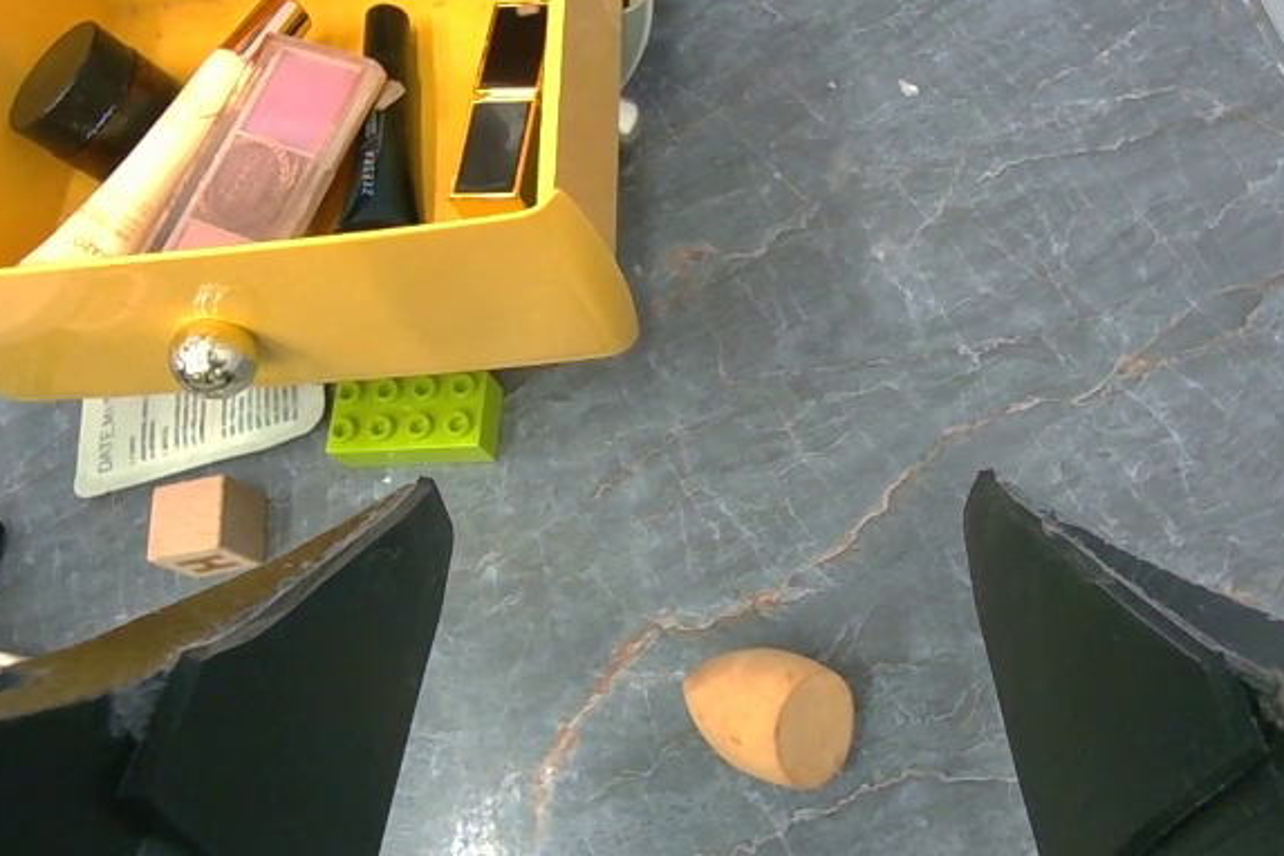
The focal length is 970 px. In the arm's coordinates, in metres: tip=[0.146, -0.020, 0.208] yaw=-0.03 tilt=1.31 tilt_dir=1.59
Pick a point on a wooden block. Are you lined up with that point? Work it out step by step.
Wooden block: pixel (207, 512)
Spot straight below the gripper: (803, 665)
Error right in the picture ~ -0.222 m
Error up in the picture ~ 0.061 m
Picture right, in the arm's axes = (cos(yaw), sin(yaw)) = (cos(-0.03), sin(-0.03)) = (1.000, -0.030)
Picture up, in the arm's axes = (-sin(yaw), cos(yaw)) = (0.030, 1.000)
Move = error right * picture right + error up * picture up = -0.222 * (1.000, -0.030) + 0.061 * (0.030, 1.000) = (-0.220, 0.068) m
Goal = tip + move = (0.146, -0.020) + (-0.220, 0.068) = (-0.074, 0.048) m
Distance to move = sqrt((-0.220)**2 + 0.068**2) = 0.230 m
Lined up (within 0.02 m)? 0.230 >= 0.02, so no
